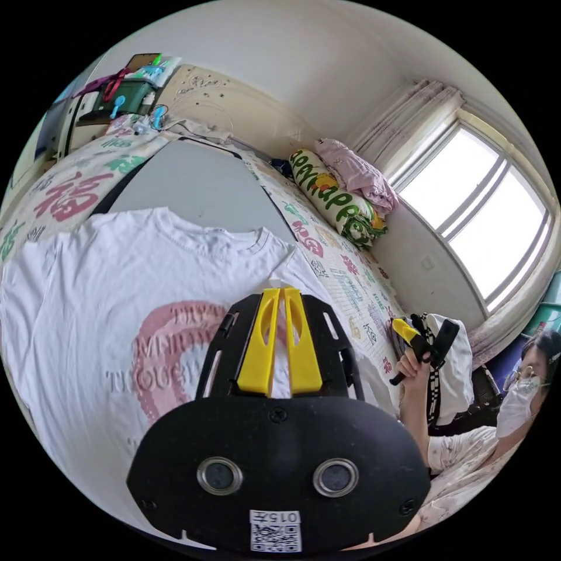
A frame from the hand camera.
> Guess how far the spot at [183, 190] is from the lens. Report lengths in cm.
Maybe 44.3cm.
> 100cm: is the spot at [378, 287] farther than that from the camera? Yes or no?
Yes
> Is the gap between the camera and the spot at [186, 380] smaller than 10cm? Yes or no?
No
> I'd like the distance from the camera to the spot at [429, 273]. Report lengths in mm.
Roughly 1310mm.
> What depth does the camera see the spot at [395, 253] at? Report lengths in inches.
Close to 64.0in.
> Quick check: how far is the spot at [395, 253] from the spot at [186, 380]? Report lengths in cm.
Roughly 210.2cm.
